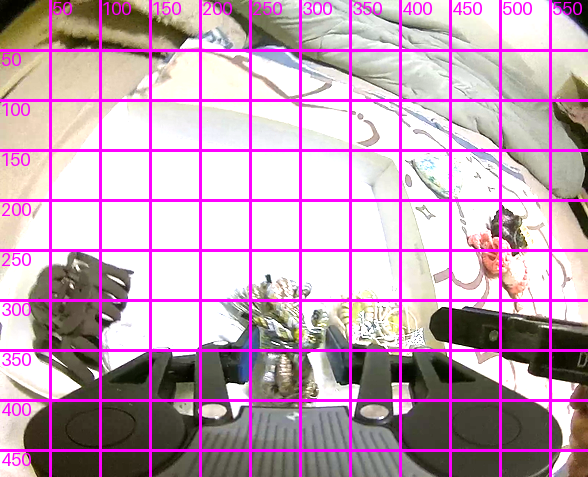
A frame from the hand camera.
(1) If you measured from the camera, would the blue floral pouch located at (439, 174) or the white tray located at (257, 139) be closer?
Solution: the white tray
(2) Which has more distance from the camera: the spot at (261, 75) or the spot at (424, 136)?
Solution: the spot at (424, 136)
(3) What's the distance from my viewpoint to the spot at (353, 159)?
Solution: 28.9 centimetres
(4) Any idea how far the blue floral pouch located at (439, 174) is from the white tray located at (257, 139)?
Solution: 27.0 centimetres
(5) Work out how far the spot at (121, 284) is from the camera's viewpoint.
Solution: 16.0 centimetres
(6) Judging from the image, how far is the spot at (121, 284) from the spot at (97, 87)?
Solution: 36.4 centimetres
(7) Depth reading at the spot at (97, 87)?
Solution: 27.2 centimetres
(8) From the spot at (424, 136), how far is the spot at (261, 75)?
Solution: 31.1 centimetres
